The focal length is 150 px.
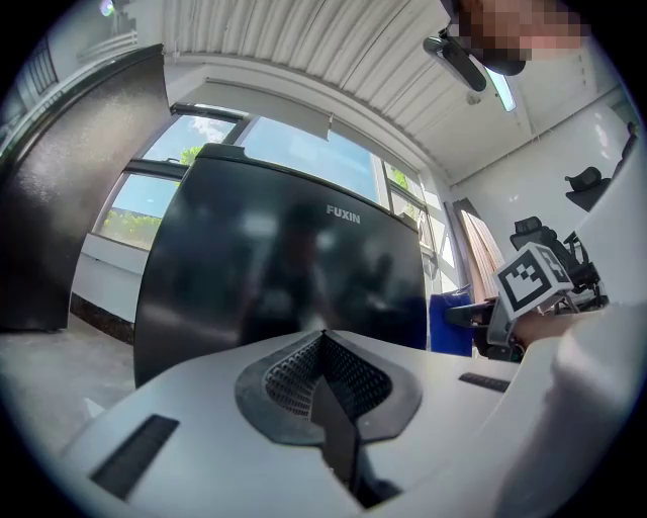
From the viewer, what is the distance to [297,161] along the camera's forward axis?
51.47 inches

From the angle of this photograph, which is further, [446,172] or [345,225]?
[446,172]

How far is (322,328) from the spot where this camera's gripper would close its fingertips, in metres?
0.048

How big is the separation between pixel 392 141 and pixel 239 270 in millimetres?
2730

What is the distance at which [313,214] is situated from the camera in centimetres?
17.9

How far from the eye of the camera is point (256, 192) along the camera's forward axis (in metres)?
0.157

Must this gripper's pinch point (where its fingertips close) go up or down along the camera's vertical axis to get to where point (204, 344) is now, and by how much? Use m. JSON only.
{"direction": "down", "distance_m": 0.026}

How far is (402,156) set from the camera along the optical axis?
208.5 cm

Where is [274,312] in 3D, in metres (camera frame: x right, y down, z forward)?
(-0.045, 0.054, 0.137)

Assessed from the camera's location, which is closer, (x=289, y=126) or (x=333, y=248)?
(x=333, y=248)

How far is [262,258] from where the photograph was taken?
0.144 m

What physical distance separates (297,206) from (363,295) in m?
0.134

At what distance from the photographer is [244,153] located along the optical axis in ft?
0.534

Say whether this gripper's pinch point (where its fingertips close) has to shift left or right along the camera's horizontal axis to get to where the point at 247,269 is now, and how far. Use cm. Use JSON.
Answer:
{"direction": "left", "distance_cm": 7.9}

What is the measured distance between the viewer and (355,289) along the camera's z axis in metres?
0.180

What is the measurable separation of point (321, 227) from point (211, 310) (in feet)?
0.472

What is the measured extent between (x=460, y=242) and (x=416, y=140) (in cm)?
188.4

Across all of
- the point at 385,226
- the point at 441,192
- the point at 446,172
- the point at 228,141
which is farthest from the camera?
the point at 446,172

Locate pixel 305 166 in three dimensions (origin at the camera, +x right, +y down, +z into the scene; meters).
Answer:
(-0.154, -0.854, 1.336)

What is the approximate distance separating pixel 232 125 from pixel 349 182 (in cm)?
134.1

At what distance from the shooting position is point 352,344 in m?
0.085

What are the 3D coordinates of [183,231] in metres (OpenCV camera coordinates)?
(-0.135, -0.024, 0.118)

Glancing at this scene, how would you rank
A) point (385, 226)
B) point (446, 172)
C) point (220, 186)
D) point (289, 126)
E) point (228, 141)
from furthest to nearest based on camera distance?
1. point (446, 172)
2. point (289, 126)
3. point (228, 141)
4. point (385, 226)
5. point (220, 186)

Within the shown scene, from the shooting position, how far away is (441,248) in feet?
5.876

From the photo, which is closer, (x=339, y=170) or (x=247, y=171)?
(x=247, y=171)

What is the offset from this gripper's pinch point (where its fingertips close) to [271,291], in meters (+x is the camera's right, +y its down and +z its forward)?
(-0.056, -0.019, 0.030)

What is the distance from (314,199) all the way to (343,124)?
2.276 meters
